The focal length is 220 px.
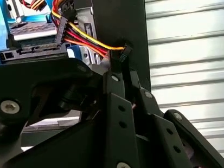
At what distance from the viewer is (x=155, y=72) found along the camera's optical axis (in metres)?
0.357

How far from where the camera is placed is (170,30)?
323 mm

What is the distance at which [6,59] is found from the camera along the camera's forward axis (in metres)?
0.188

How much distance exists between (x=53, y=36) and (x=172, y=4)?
196 mm

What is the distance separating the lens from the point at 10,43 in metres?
0.139

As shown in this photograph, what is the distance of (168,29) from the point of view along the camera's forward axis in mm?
322

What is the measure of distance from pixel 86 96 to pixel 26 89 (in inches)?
1.58

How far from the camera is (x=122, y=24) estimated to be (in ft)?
0.490

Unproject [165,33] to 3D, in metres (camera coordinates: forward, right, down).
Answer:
(0.325, 0.080, -0.075)

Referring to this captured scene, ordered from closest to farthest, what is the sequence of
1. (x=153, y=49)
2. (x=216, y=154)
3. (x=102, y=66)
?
(x=216, y=154), (x=102, y=66), (x=153, y=49)

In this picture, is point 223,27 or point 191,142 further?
point 223,27

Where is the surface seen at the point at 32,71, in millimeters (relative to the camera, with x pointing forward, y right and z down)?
(90, -34, -5)

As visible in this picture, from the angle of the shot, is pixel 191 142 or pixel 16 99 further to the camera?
pixel 191 142

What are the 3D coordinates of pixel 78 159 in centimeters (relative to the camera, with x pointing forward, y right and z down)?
(7.1, -1.1, 2.5)

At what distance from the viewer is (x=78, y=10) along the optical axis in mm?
153

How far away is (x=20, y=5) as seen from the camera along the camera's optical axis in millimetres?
306

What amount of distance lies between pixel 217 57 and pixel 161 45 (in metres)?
0.090

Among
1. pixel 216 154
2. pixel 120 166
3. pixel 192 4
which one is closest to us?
pixel 120 166

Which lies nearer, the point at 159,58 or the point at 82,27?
the point at 82,27

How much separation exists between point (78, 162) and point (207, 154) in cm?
6.4

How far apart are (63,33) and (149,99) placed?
8.0 centimetres

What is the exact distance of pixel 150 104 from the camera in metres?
0.120
